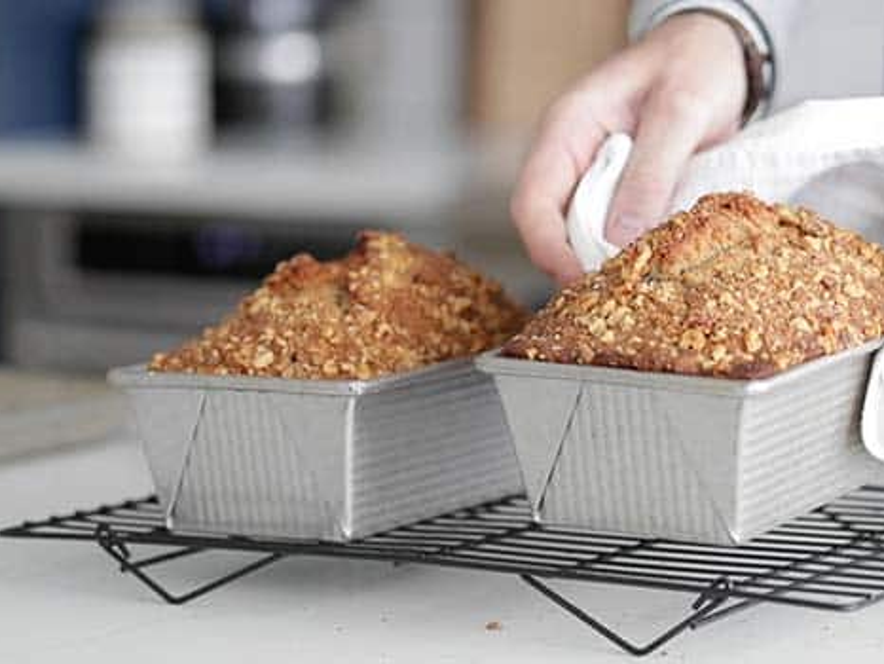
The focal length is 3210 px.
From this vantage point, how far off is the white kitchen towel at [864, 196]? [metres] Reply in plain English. I'd estimate 1.71 metres.
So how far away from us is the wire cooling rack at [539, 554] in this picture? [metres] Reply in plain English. Depth: 1.56 metres.
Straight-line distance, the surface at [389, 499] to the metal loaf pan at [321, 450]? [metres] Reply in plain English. It's about 0.05 metres.
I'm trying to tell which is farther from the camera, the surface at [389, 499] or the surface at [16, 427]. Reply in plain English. My answer is the surface at [16, 427].
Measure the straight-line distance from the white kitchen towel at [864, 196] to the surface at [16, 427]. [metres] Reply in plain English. Around 0.59 metres, point to point.
